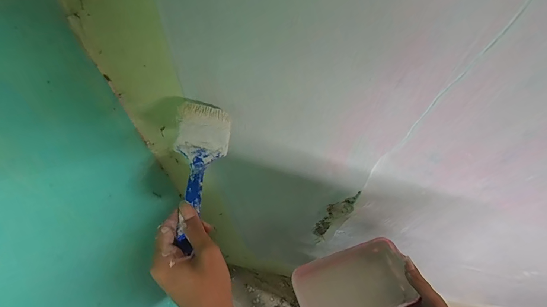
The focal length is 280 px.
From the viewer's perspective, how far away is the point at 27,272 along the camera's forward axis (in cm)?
48.2

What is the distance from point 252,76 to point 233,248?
1135mm

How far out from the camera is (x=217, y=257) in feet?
0.984

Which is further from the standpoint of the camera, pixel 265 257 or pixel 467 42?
pixel 265 257

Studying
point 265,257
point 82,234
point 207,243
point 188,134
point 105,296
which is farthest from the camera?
point 265,257

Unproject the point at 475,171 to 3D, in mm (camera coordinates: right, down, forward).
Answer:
(270, 25, 380)

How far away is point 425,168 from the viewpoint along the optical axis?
16.01 inches

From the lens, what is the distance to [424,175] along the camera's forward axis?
1.388 feet

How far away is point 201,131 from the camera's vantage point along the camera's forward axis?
346 millimetres

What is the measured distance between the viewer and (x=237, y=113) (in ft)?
1.301

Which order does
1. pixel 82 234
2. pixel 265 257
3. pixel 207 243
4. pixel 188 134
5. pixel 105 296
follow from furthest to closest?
pixel 265 257 → pixel 105 296 → pixel 82 234 → pixel 188 134 → pixel 207 243

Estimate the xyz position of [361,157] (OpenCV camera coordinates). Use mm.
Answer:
(127, 6, 410)

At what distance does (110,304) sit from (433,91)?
0.753m

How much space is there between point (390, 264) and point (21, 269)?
633mm

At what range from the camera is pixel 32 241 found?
487mm

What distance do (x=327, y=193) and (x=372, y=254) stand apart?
0.459ft

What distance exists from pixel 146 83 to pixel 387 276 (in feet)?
1.670

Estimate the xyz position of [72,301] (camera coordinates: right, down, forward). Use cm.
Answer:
(-39.5, 29.2, 55.8)

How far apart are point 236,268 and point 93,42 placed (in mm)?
1296

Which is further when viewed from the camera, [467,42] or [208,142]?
[208,142]

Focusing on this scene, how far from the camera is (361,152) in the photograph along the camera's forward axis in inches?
15.85

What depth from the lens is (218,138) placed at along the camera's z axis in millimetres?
347

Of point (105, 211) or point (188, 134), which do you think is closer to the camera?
point (188, 134)
